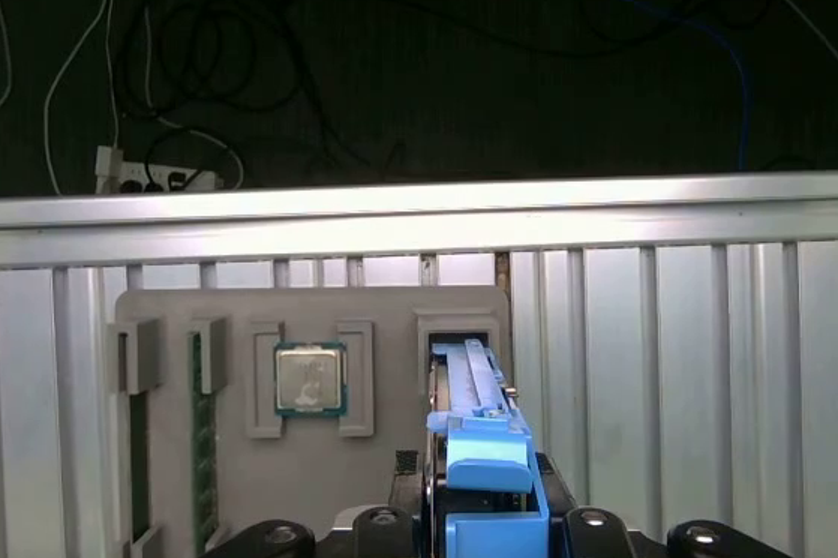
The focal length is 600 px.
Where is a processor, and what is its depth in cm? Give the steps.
Position in the image: (309, 378)
Endpoints: (310, 344), (310, 416)
Span in the image = 416 - 344 = 72 px
Physical span ≈ 3.7 cm
Distance from the camera = focal length * physical span / span in the image = 600 * 3.7 / 72 = 30.8 cm
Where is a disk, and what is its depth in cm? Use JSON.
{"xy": [468, 384], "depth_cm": 19.2}
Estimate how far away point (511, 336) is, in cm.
32.1
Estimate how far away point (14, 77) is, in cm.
115.0
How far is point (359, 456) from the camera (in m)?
0.312
